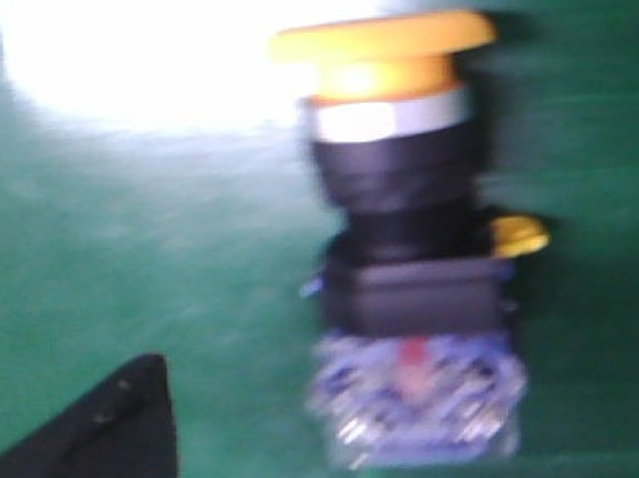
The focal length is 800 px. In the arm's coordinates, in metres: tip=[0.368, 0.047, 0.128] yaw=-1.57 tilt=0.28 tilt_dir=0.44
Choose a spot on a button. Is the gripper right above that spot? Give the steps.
Button: at (406, 239)
Spot straight below the gripper: (481, 312)
Offset right in the picture: about -0.015 m
Offset up in the picture: about 0.017 m
Picture right, in the arm's axes = (cos(yaw), sin(yaw)) = (cos(-1.57), sin(-1.57)) = (0.001, -1.000)
Picture up, in the arm's axes = (-sin(yaw), cos(yaw)) = (1.000, 0.001)
Move = offset right * picture right + offset up * picture up = -0.015 * (0.001, -1.000) + 0.017 * (1.000, 0.001) = (0.017, 0.015) m
Target = tip + move = (0.368, 0.047) + (0.017, 0.015) = (0.385, 0.062) m
Distance to move = sqrt(0.017^2 + 0.015^2) = 0.023 m
Lined up (within 0.02 m)? 0.023 >= 0.02, so no
